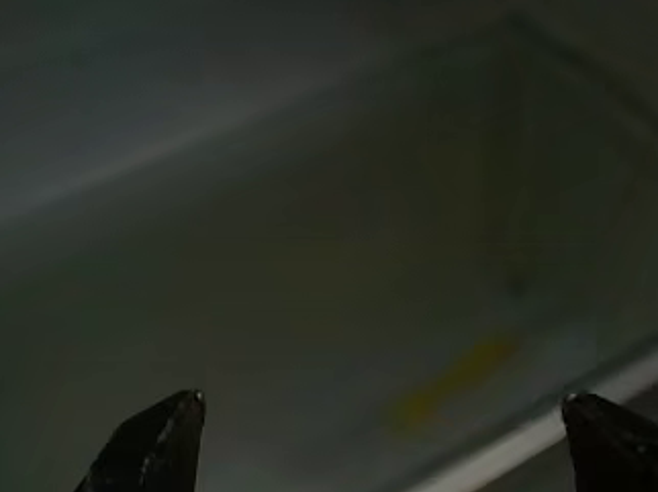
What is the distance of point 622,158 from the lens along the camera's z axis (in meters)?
0.502

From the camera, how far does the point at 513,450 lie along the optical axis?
1.144ft

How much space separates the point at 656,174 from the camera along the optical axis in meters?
0.487

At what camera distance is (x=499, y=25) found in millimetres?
532

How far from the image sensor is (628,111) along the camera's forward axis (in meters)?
0.488

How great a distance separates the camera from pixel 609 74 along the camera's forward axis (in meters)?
0.490

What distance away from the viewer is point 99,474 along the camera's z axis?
0.083 metres

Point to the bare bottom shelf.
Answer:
[356,307]

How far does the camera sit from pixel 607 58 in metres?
0.485
